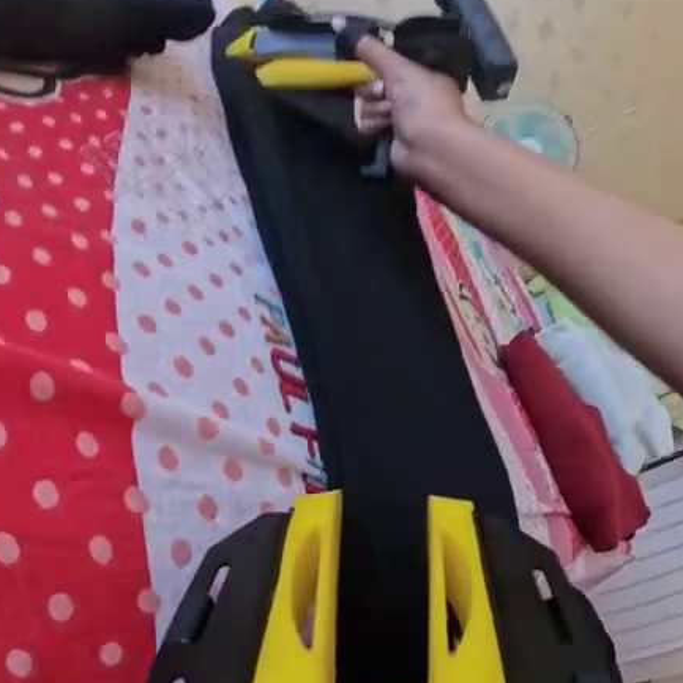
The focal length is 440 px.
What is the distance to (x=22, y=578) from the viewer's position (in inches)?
4.13

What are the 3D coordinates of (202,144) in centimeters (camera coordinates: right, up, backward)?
(-11.0, 16.5, -35.2)

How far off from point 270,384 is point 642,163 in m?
2.37

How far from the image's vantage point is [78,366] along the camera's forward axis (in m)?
0.15

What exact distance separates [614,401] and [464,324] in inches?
16.80

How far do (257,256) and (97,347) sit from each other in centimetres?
16.3

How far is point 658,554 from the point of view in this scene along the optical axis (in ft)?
5.98

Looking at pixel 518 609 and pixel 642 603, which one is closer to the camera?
pixel 518 609

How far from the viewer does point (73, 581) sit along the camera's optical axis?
0.383 ft

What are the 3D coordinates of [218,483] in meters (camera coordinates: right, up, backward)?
(-0.053, -0.057, -0.180)

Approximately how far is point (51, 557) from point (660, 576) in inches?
106.91

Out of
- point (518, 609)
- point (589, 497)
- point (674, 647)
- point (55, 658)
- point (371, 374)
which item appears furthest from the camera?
point (674, 647)

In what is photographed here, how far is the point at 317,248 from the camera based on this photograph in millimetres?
344

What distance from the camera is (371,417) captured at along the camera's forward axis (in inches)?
10.91

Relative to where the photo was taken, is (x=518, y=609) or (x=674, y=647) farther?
(x=674, y=647)

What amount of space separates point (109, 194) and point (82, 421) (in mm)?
147

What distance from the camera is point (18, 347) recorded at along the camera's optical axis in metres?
0.14

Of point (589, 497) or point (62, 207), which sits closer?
point (62, 207)

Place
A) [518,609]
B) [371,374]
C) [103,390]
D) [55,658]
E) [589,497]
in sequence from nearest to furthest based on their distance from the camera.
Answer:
[518,609] → [55,658] → [103,390] → [371,374] → [589,497]

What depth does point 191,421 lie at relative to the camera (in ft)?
0.59

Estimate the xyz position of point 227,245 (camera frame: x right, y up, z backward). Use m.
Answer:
(-0.072, 0.065, -0.292)

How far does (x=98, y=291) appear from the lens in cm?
18.6

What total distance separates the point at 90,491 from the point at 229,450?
0.07 meters
